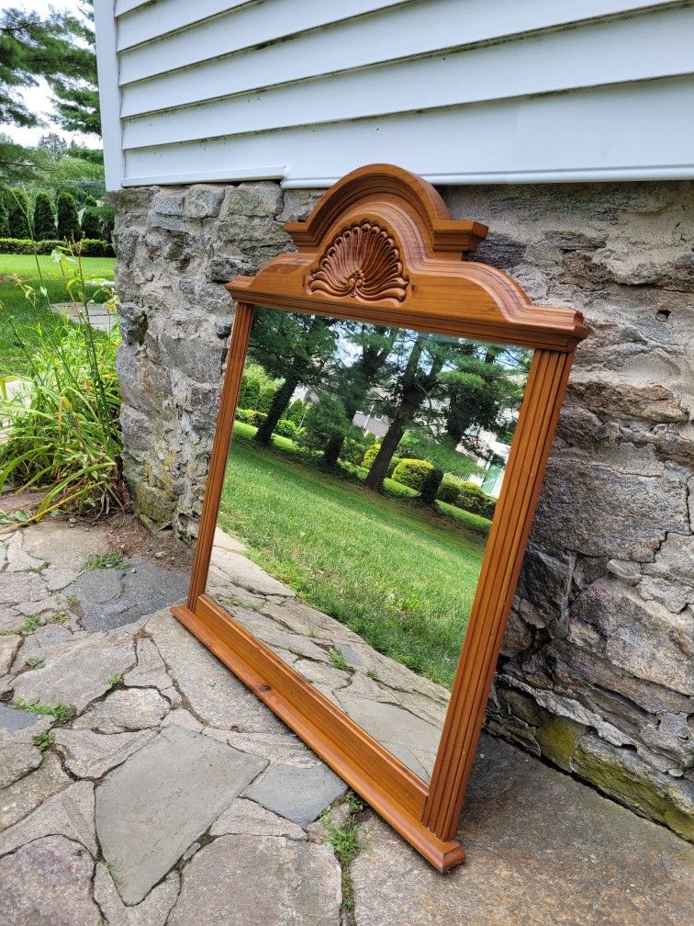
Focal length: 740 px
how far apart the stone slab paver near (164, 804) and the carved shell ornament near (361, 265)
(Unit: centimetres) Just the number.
109.6
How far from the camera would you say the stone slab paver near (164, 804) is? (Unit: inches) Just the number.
54.2
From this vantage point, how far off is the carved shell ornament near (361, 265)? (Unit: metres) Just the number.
1.461
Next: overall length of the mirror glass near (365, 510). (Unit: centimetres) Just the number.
82.3
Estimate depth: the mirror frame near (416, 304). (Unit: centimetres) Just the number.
134.2
